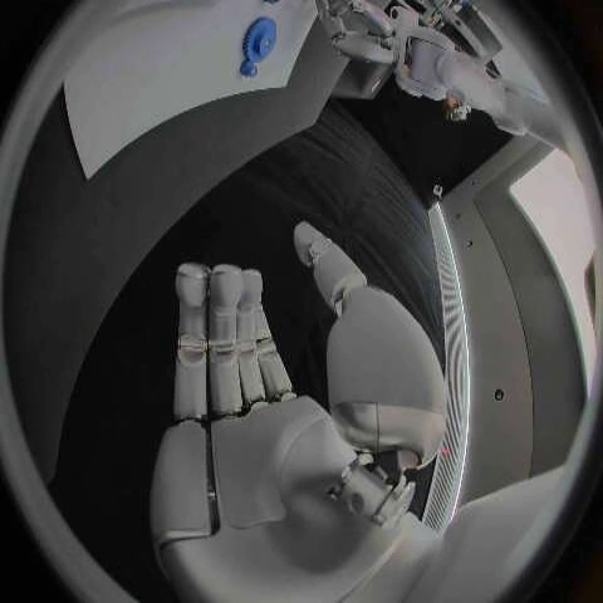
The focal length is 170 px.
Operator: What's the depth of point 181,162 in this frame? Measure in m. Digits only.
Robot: 0.188
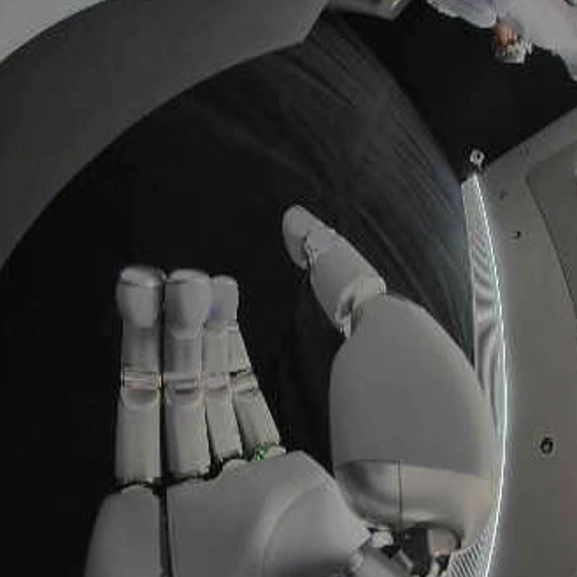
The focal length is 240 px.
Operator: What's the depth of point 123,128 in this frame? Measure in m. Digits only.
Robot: 0.262
